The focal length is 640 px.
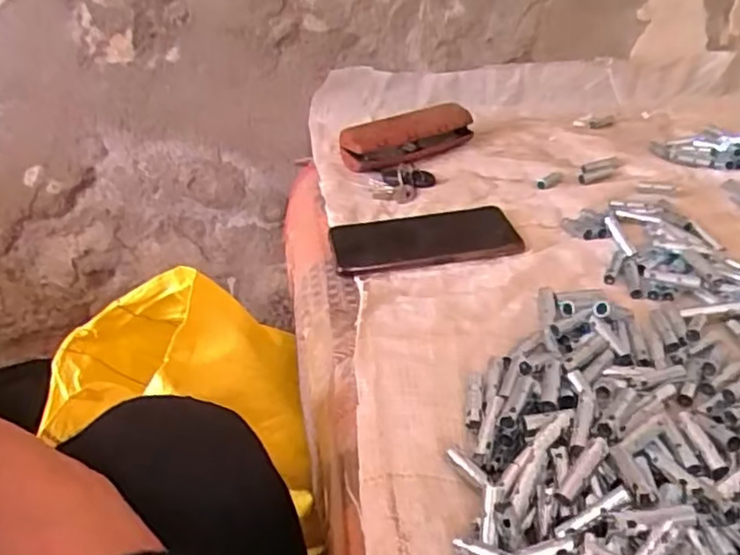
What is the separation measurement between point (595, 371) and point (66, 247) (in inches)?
27.75

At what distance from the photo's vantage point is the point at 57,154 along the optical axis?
782mm

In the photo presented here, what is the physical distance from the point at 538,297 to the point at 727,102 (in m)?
0.545

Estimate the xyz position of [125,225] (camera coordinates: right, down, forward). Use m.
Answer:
(-0.320, -0.068, 0.850)

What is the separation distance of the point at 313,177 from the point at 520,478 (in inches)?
18.70

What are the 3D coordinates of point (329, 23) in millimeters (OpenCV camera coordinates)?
(-46, -289, 734)

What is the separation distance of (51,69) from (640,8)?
0.696 m

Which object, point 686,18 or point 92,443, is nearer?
point 92,443

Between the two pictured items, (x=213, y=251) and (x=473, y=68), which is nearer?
(x=473, y=68)

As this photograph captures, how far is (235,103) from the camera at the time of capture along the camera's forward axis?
77.6 centimetres

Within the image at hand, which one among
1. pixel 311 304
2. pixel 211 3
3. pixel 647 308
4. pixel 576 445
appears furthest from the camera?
pixel 211 3

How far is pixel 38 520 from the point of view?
282 mm

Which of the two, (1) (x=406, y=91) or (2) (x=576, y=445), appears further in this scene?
(1) (x=406, y=91)

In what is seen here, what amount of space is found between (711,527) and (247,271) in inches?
27.44

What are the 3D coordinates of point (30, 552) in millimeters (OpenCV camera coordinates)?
(-143, 116, 274)

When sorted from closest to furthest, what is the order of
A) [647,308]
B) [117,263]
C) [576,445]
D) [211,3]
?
[576,445], [647,308], [211,3], [117,263]

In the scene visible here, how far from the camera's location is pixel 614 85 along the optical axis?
0.838 metres

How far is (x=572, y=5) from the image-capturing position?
2.541ft

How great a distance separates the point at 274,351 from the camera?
2.181ft

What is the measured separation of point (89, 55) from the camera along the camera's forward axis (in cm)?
72.1

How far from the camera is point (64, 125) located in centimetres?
76.2

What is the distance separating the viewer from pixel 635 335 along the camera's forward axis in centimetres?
45.7

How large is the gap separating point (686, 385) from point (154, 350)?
52.8 cm
